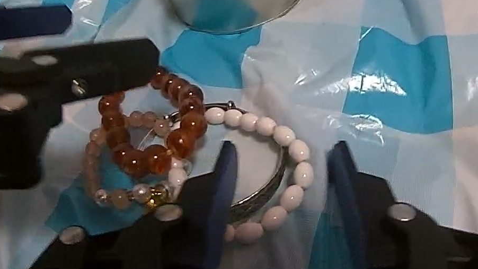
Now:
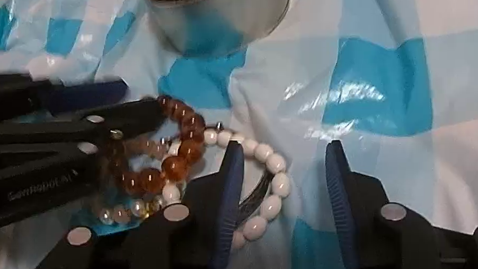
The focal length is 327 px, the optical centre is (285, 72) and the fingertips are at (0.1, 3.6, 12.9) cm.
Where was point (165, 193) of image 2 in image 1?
[172, 177]
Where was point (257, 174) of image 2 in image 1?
[275, 160]
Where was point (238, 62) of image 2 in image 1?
[252, 40]
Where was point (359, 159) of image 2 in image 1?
[378, 154]
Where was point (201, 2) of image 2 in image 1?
out of view
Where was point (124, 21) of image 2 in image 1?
out of view
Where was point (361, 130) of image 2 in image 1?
[379, 124]
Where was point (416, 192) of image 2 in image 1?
[434, 192]
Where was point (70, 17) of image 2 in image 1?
out of view
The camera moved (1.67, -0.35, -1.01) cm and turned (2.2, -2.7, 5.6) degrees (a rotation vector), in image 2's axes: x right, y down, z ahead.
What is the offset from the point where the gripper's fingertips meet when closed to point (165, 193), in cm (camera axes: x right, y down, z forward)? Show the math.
Match in image 1: (172, 177)
Lens distortion: too large to triangulate
Depth by eye ~ 12.6 cm
Right of the camera ~ -5.1 cm
Down from the camera ~ 5.2 cm
From the fingertips = (right, down, depth) - fingertips = (-5.1, 5.2, 12.6) - (0.1, 3.6, 12.9) = (-5.2, 1.6, -0.3) cm
If I closed now, would that point be between the fingertips? no
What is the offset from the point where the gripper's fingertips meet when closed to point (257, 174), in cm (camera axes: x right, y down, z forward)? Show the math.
Match in image 1: (275, 160)
Lens distortion: small
With the camera's turn undone = (275, 160) rotated by (-2.2, 2.7, -5.6) degrees = (300, 173)
Parallax in x = 300 - 257 = 43 px
Pixels from centre = 300 - 285 = 15 px
Depth = (focal length * move right - pixels from centre * move ahead) / parallax = (327 * 1.67 - 15 * (-1.01)) / 43 = (546.09 - (-15.15)) / 43 = 561.24 / 43 = 13.1 cm
Right of the camera ~ -1.2 cm
Down from the camera ~ 4.2 cm
From the fingertips = (right, down, depth) - fingertips = (-1.2, 4.2, 13.1) - (0.1, 3.6, 12.9) = (-1.3, 0.6, 0.2) cm
If I closed now, would that point be between the fingertips? yes
